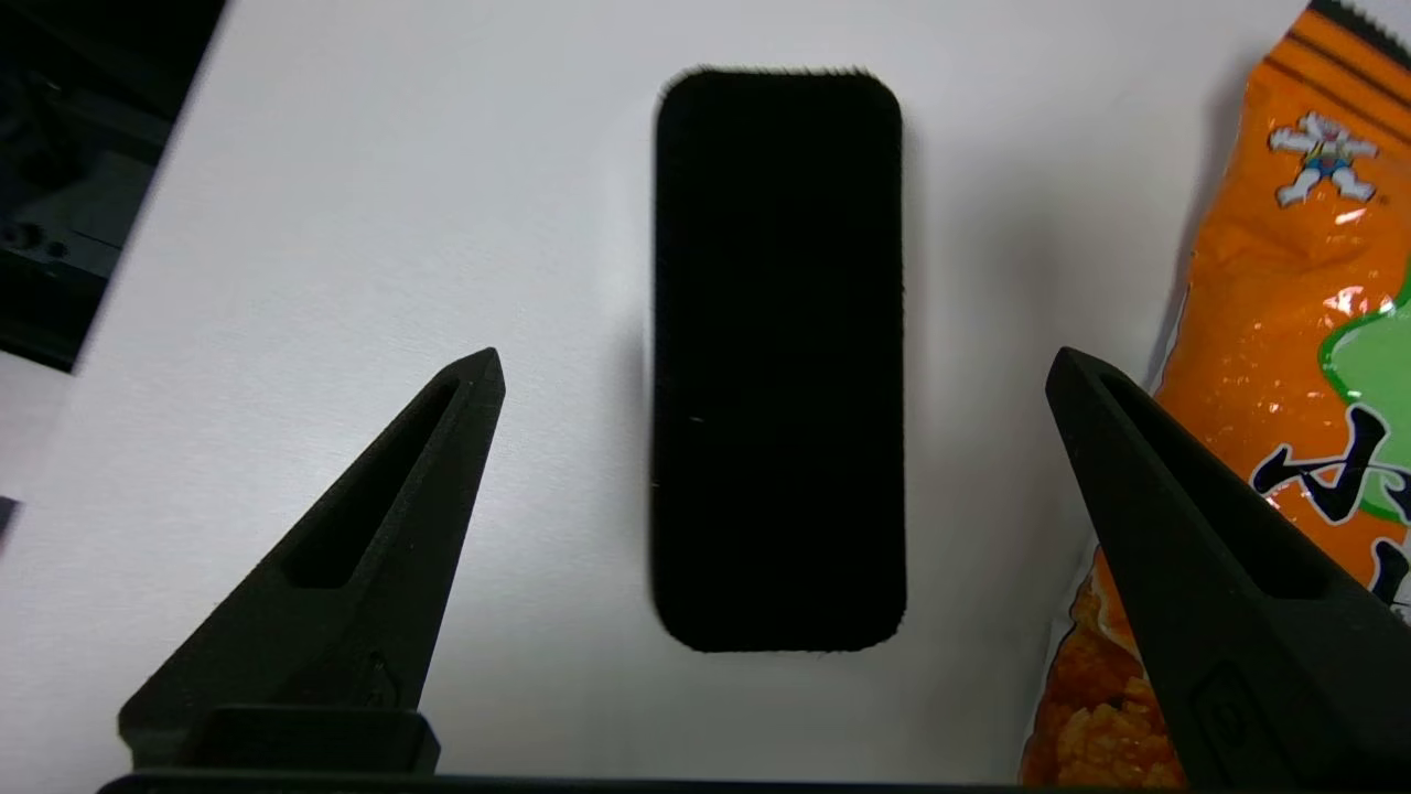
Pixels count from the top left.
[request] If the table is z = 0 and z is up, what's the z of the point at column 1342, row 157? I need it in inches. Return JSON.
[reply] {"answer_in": 1.4}
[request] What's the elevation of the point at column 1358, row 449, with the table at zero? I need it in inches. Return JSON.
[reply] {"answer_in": 1.8}
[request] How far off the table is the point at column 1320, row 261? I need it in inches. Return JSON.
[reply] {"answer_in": 1.6}
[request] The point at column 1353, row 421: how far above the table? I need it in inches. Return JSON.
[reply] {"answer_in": 1.8}
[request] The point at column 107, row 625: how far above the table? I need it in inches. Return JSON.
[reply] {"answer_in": 0.0}
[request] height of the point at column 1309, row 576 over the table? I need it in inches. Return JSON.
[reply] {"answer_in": 4.6}
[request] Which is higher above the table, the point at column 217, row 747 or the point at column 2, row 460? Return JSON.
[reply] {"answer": "point at column 217, row 747"}
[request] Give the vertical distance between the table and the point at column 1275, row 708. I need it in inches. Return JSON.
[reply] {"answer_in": 4.8}
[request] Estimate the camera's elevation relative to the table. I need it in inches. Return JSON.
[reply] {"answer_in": 7.3}
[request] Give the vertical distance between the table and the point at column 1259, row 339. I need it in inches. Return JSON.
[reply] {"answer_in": 1.4}
